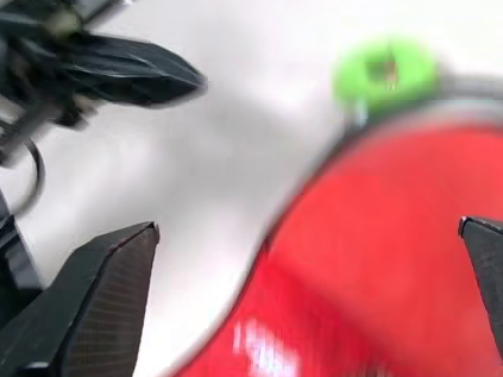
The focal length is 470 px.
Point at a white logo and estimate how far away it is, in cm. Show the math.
Pixel: (274, 364)
Endpoints: (248, 370), (281, 342)
Size in the image = sqrt((281 - 248)^2 + (370 - 342)^2) = 43 px
True size: about 1.9 cm
Depth = focal length * true size / size in the image = 470 * 1.9 / 43 = 20.8 cm
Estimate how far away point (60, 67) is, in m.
0.215
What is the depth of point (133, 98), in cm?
22.2
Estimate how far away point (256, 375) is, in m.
0.204
